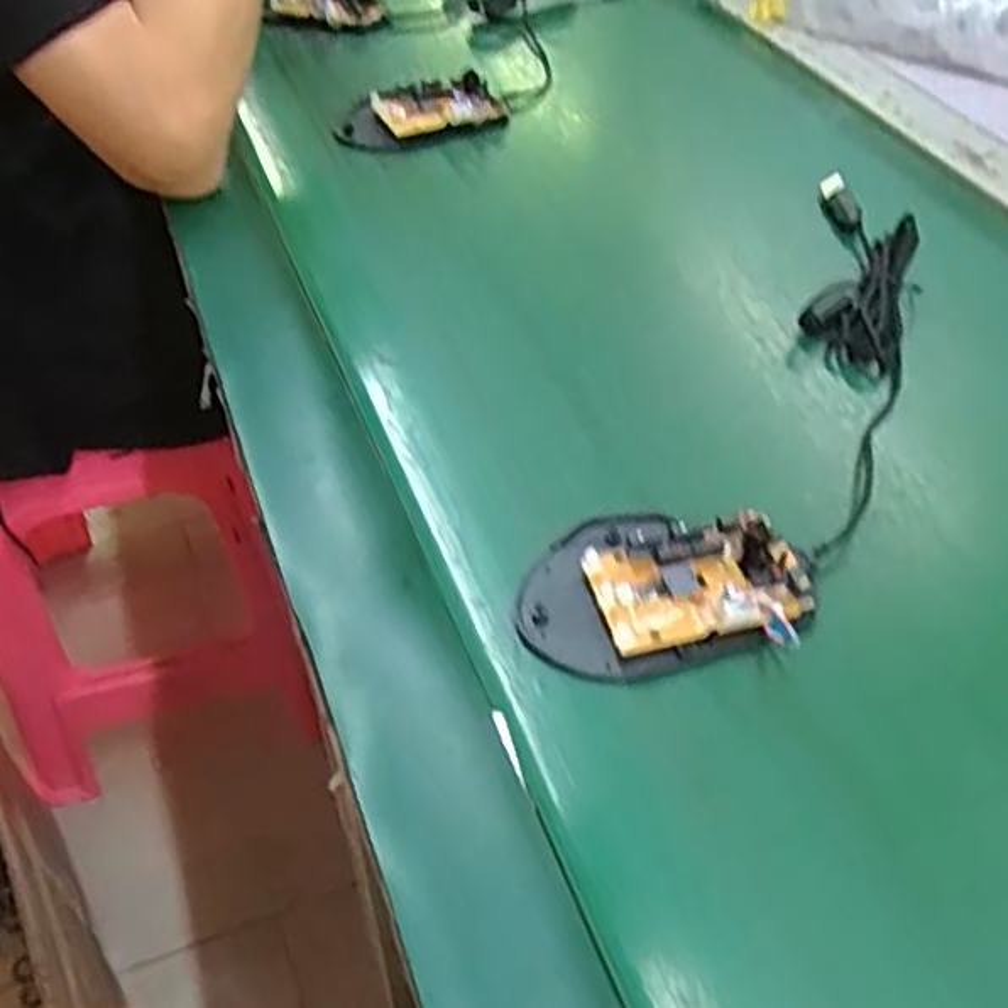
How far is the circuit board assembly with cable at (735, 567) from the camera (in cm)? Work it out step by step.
Edge pixels: (913, 215), (570, 675)
True span ~ 25.4 cm
Span in the image = sqrt((913 - 570)**2 + (675 - 215)**2) = 574 px
Focal length ~ 1010 px
Depth = focal length * true span / span in the image = 1010 * 25.4 / 574 = 44.7 cm
